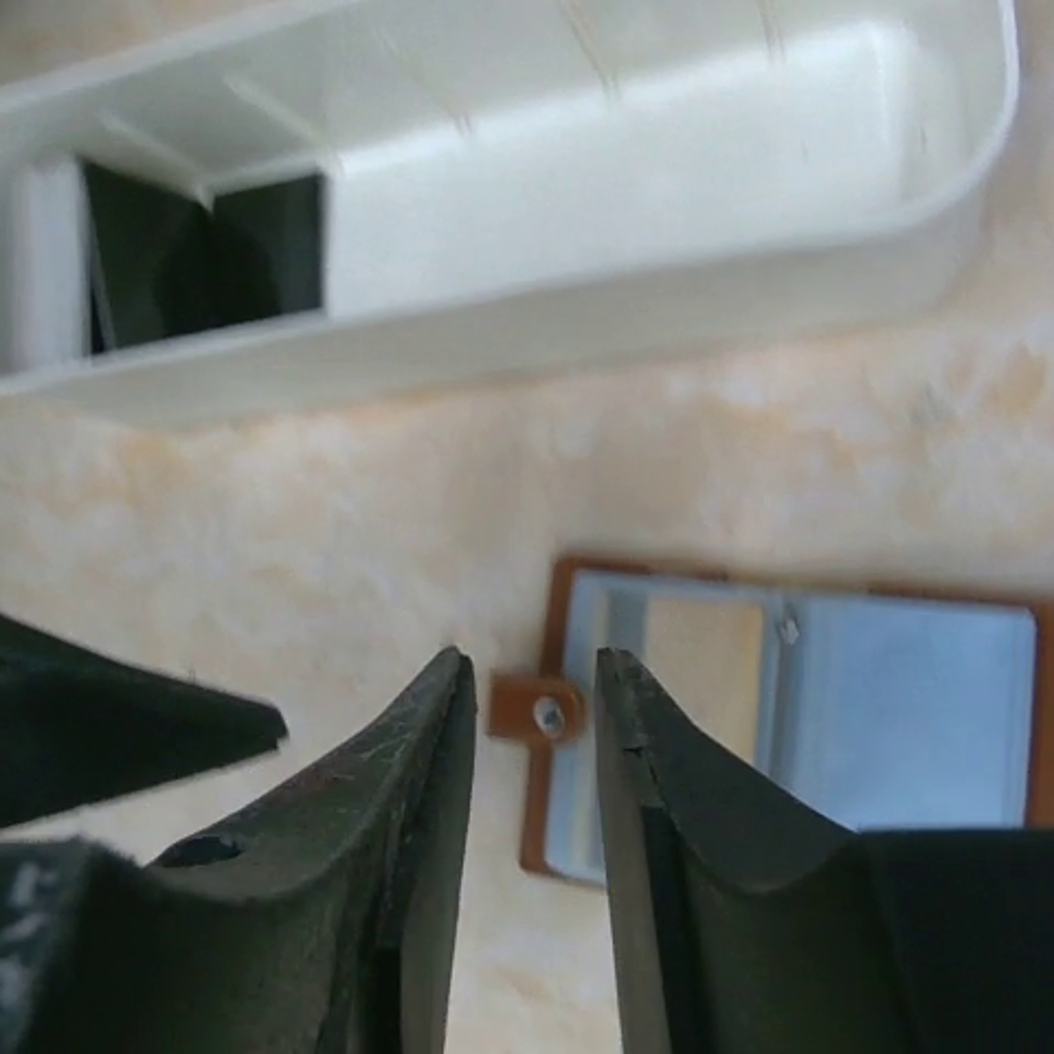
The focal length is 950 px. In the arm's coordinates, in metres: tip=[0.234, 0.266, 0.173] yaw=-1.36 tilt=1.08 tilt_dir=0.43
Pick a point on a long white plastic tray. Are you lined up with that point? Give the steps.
Long white plastic tray: pixel (648, 176)
Going straight down, the gripper lands at: (727, 678)
Gap right in the picture: about -0.022 m
Gap up in the picture: about 0.164 m
Picture right, in the arm's axes = (cos(yaw), sin(yaw)) = (cos(-1.36), sin(-1.36)) = (0.209, -0.978)
Picture up, in the arm's axes = (-sin(yaw), cos(yaw)) = (0.978, 0.209)
Move = gap right * picture right + gap up * picture up = -0.022 * (0.209, -0.978) + 0.164 * (0.978, 0.209) = (0.156, 0.056) m
Target = tip + move = (0.234, 0.266) + (0.156, 0.056) = (0.390, 0.322) m
Length of the move = sqrt(0.156^2 + 0.056^2) = 0.166 m
Lined up (within 0.02 m)? 0.166 >= 0.02, so no
